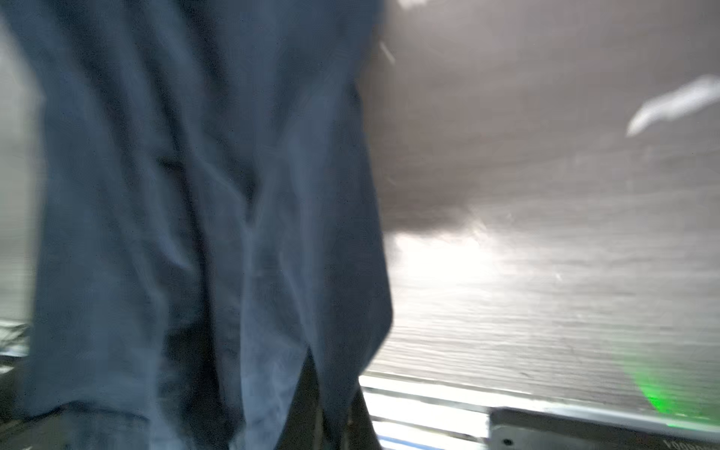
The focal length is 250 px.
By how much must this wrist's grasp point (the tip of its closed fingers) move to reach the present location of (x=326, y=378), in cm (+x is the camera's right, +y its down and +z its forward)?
(-0.5, -0.5, -1.6)

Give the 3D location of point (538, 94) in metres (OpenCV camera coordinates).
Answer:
(0.078, -0.050, 0.102)

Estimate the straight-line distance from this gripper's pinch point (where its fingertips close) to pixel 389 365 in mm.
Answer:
109

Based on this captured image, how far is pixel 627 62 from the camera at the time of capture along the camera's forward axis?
9.1 centimetres

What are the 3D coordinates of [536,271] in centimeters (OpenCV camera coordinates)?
(9.7, 2.2, 12.8)

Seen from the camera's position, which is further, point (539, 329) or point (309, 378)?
point (539, 329)

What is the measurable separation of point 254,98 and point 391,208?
83mm

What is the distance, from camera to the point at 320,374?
3.15 inches

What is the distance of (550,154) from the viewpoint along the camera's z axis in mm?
109

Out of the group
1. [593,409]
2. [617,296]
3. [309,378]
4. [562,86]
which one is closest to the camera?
[309,378]

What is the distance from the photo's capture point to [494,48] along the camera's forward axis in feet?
0.332

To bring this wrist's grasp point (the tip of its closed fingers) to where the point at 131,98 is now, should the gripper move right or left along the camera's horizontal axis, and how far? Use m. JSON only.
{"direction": "left", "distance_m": 0.098}

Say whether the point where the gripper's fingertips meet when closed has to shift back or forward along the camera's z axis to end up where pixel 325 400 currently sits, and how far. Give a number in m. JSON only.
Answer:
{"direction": "back", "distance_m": 0.023}

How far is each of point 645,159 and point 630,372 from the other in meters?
0.107

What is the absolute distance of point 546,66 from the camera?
0.323ft

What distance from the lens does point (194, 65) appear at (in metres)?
0.103

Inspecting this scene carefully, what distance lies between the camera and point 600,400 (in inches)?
5.67

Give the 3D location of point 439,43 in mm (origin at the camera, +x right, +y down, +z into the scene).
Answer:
(39, -72, 106)

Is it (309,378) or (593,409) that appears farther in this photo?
(593,409)

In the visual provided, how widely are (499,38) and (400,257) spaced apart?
10.5 centimetres

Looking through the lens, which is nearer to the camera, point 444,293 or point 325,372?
point 325,372

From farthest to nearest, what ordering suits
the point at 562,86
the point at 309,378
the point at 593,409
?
the point at 593,409 > the point at 562,86 > the point at 309,378

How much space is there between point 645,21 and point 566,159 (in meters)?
0.045

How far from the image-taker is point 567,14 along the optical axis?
0.299 ft

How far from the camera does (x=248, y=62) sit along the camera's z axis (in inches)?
3.94

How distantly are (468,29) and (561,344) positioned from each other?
0.157 meters
